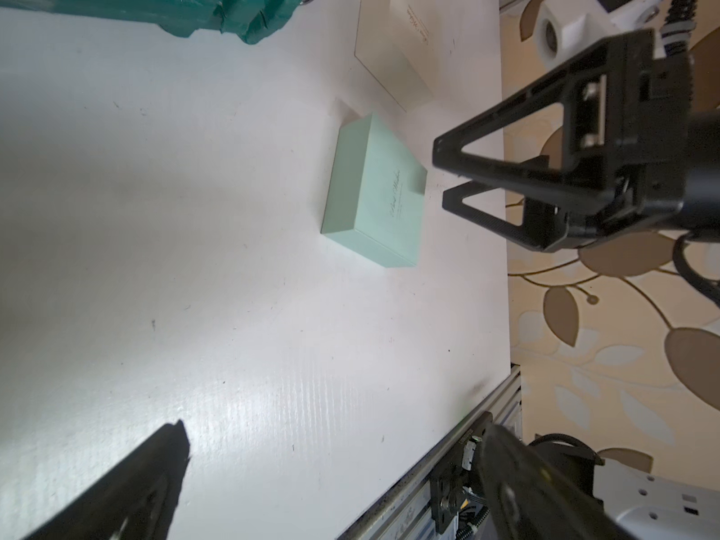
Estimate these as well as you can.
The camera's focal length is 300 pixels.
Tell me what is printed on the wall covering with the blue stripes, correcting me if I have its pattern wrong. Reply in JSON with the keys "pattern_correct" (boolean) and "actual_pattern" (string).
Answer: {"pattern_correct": false, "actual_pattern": "brown and pale leaves with curling stems on a beige background"}
whether the spot at column 233, row 103 is farther from the viewer than the cream box at column 393, row 60
Answer: No
Less than 300 mm between the lens and the spot at column 7, row 269?
Answer: Yes
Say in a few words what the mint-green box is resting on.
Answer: a white tabletop
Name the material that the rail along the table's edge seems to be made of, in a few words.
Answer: metal, probably aluminium
